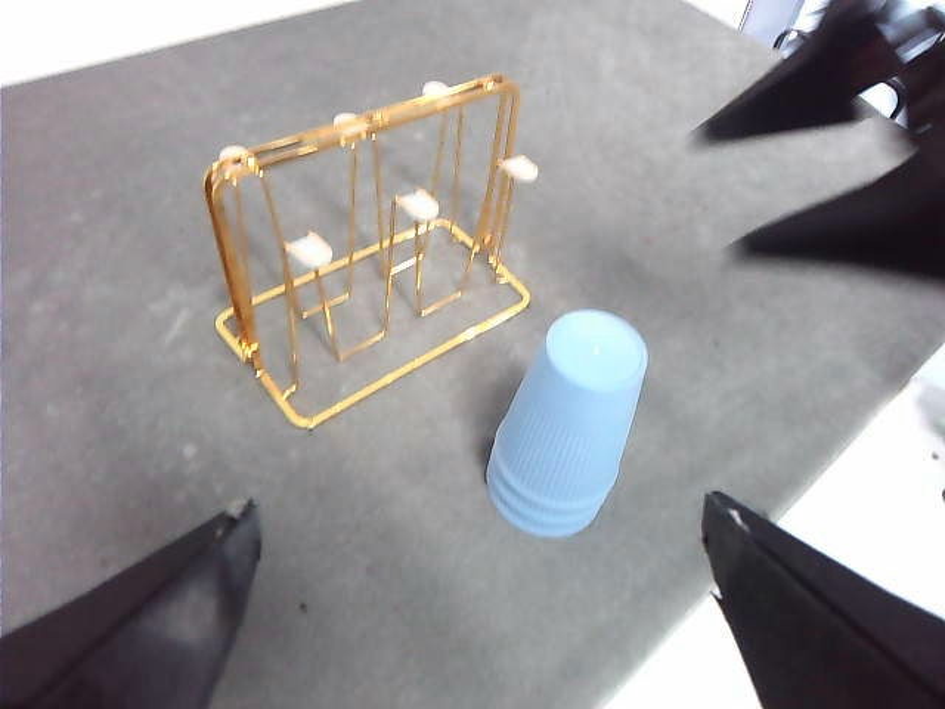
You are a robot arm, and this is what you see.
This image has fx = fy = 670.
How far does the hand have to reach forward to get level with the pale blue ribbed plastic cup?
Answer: approx. 23.5 centimetres
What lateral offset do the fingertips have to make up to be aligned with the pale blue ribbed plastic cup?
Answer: right 4.4 centimetres
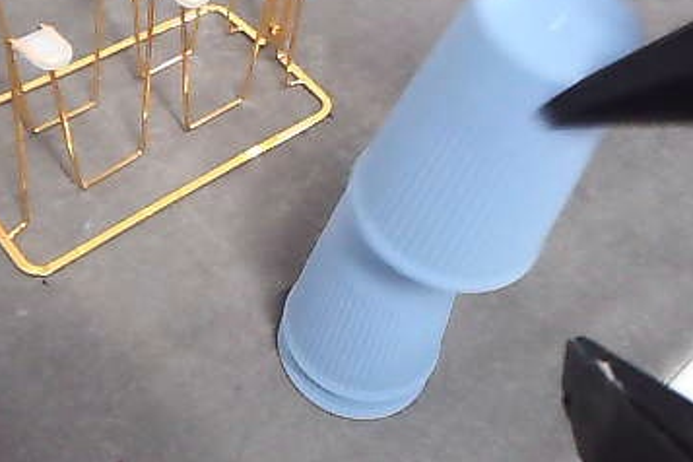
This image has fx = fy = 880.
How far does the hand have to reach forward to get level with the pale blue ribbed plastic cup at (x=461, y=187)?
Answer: approx. 17.6 centimetres
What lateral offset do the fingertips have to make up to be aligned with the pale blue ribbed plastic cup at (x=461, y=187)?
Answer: right 6.3 centimetres
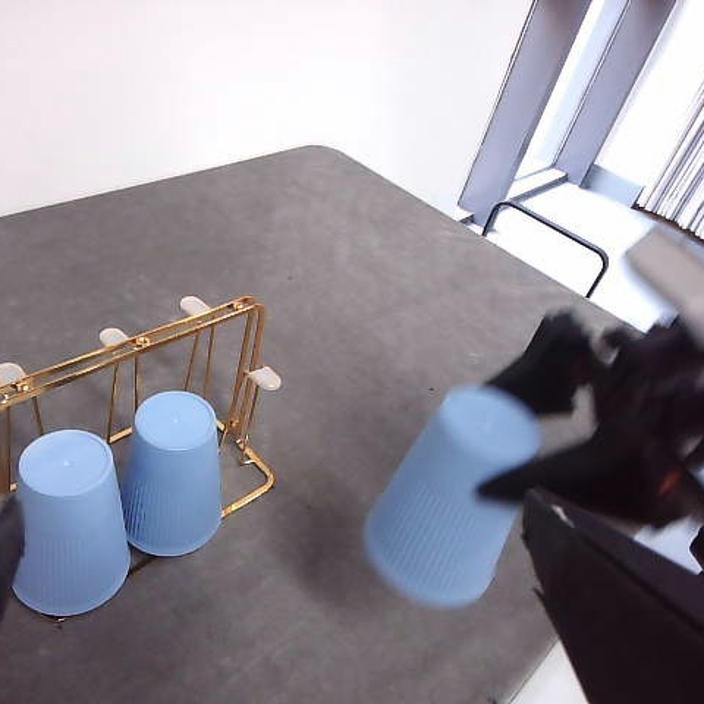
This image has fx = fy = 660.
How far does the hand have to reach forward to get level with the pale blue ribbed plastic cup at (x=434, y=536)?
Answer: approx. 23.7 centimetres
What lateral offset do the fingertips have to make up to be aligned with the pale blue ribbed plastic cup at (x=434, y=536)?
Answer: right 9.6 centimetres
